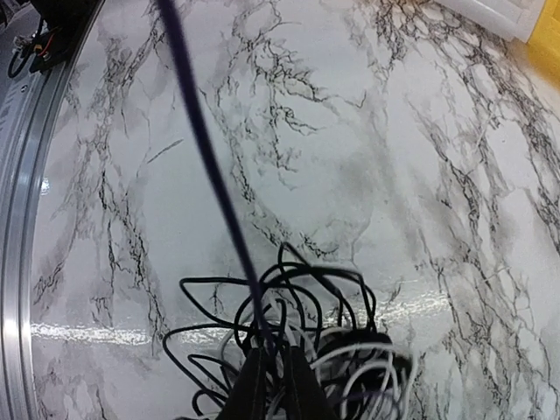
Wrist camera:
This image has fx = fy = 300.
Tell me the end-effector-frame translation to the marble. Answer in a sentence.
I can touch the marble with my fingertips by moving 2.7 inches to the right, 2.0 inches up and 4.7 inches forward.
